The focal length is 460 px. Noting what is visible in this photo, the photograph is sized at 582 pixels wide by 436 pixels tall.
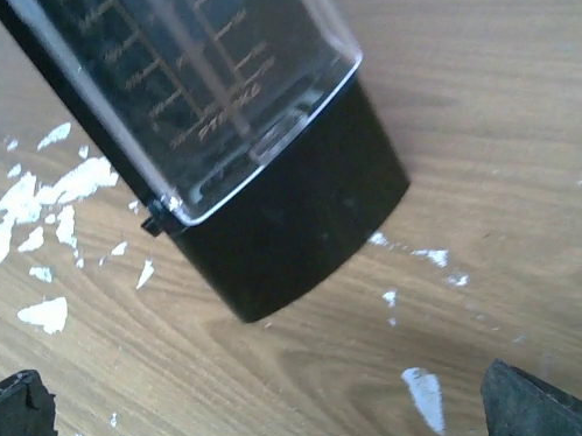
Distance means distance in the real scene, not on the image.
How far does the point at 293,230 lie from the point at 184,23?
0.075 m

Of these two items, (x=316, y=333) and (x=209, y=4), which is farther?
(x=316, y=333)

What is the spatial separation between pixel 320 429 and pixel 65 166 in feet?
0.721

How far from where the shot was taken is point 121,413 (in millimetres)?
185

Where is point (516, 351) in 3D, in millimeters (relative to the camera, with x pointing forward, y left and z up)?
(152, -74, -44)

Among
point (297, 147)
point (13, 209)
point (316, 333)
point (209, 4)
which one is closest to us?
point (209, 4)

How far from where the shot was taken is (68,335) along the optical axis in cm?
21.4

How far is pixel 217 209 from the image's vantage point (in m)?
0.141

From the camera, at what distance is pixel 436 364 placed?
0.158m

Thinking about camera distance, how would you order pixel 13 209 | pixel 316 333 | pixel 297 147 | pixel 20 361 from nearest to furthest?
pixel 297 147, pixel 316 333, pixel 20 361, pixel 13 209

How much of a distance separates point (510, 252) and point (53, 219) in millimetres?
235

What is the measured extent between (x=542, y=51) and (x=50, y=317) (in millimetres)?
263

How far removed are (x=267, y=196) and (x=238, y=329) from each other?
68 millimetres

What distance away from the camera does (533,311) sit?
157 millimetres

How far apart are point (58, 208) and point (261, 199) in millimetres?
170

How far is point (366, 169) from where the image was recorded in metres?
0.170

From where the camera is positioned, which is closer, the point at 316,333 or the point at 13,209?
the point at 316,333

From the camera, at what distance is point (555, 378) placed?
0.145m

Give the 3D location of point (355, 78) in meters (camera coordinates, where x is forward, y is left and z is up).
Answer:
(0.149, -0.020, 0.044)

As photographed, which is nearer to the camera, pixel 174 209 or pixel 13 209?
pixel 174 209

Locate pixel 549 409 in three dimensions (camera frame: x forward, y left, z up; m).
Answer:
(0.074, -0.042, -0.031)

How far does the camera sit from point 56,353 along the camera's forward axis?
8.30 inches

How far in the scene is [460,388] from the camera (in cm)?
15.2
